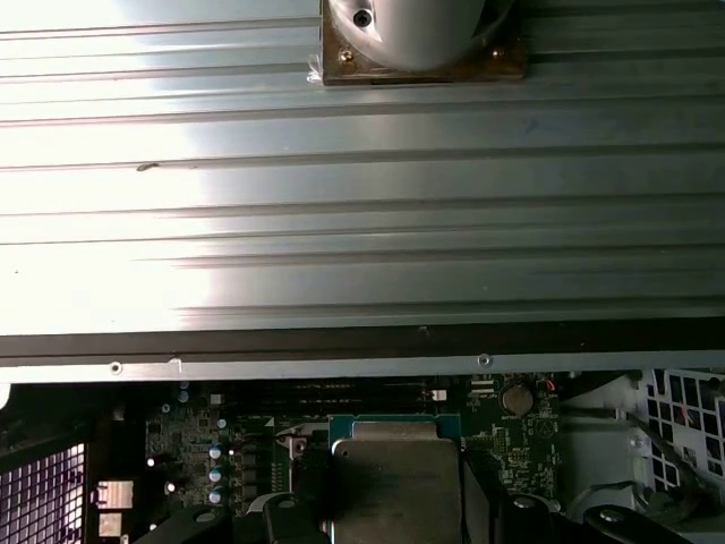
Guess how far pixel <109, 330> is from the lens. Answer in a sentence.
In this image, the depth of pixel <109, 330> is roughly 354 mm.

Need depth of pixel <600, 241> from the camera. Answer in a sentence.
The picture puts pixel <600, 241> at a depth of 346 mm.

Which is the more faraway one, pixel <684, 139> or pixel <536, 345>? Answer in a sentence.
From the camera's viewpoint, the farther of pixel <684, 139> and pixel <536, 345> is pixel <684, 139>.

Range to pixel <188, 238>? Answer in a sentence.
In camera coordinates, pixel <188, 238> has a depth of 355 mm.

